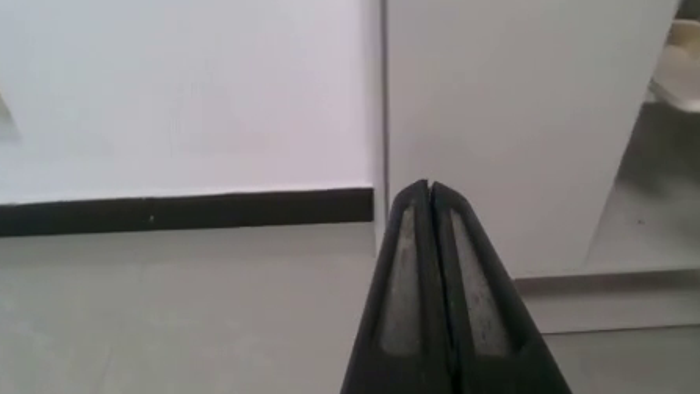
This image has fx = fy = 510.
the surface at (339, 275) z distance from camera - 930 mm
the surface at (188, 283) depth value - 936 mm
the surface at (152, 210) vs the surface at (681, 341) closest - The surface at (681, 341)
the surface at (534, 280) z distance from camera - 814 mm
